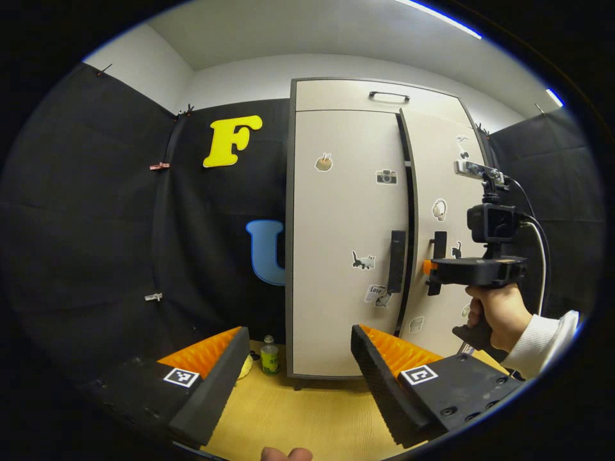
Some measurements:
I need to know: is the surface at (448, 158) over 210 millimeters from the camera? yes
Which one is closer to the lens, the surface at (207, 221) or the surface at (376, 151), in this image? Looks like the surface at (376, 151).
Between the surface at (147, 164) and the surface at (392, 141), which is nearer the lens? The surface at (392, 141) is closer to the camera.
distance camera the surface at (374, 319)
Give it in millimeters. 433 millimeters, roughly.
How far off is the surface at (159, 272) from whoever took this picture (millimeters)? Close to 783 millimeters.
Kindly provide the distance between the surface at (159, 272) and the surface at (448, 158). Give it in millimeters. That's roughly 1213 millimeters.
